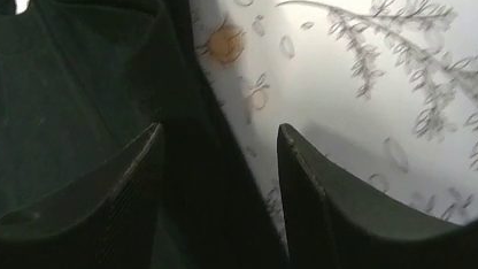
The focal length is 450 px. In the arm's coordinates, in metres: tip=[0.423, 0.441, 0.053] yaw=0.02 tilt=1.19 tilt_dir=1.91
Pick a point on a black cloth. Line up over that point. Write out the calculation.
Black cloth: pixel (98, 55)
Where the gripper would land: (269, 138)
Offset right in the image ≈ -0.071 m
Offset up in the image ≈ 0.038 m
Image right, in the arm's axes = (cos(yaw), sin(yaw)) = (cos(0.02), sin(0.02)) = (1.000, 0.020)
Image up, in the arm's axes = (-sin(yaw), cos(yaw)) = (-0.020, 1.000)
Move = offset right · image right + offset up · image up = -0.071 · (1.000, 0.020) + 0.038 · (-0.020, 1.000) = (-0.072, 0.037) m
Goal = tip + move = (0.423, 0.441) + (-0.072, 0.037) = (0.351, 0.478) m
Distance to move = √((-0.072)² + 0.037²) = 0.081 m
Already lined up (within 0.02 m)? 0.081 ≥ 0.02, so no
